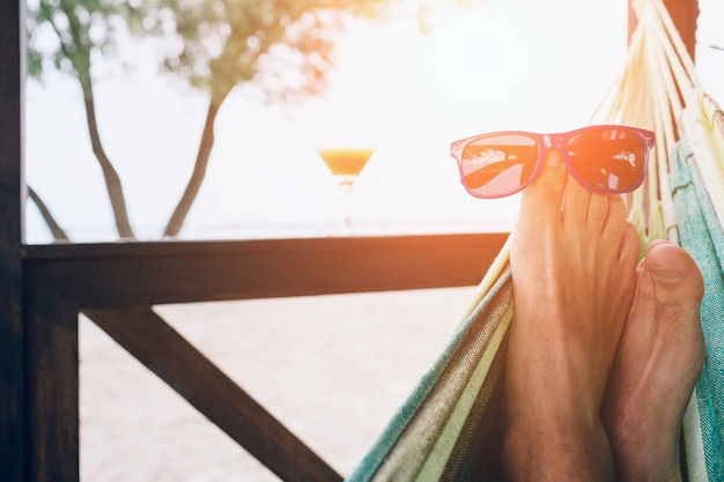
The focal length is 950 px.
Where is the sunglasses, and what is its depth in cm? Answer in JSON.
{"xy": [577, 150], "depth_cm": 67.3}
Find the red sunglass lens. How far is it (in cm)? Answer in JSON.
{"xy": [608, 158], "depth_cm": 68.1}
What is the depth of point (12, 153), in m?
0.69
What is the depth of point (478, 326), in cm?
61.8
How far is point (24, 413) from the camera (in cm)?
70.9
